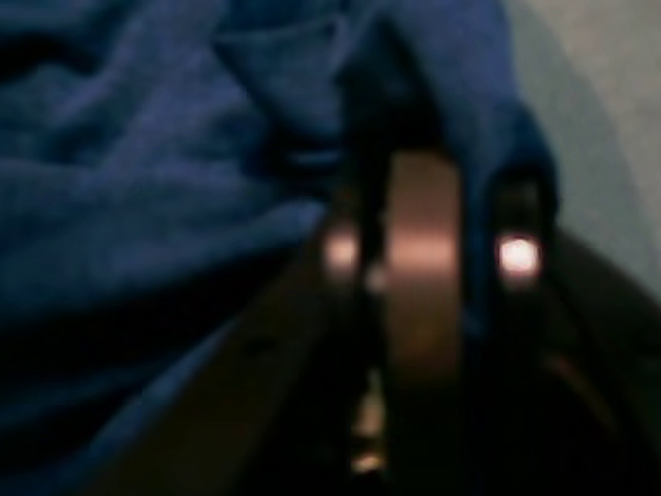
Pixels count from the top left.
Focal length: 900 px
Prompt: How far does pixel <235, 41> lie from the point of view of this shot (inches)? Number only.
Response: 5.2

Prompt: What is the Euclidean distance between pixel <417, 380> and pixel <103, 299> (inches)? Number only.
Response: 2.4

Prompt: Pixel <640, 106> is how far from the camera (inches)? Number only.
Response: 5.1

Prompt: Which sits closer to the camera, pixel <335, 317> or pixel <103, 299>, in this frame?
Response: pixel <335, 317>

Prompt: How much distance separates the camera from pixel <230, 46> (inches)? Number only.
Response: 5.2

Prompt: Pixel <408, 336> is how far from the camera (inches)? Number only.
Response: 3.5

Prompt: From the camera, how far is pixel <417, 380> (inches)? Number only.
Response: 3.5

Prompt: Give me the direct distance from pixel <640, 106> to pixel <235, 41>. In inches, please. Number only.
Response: 2.4

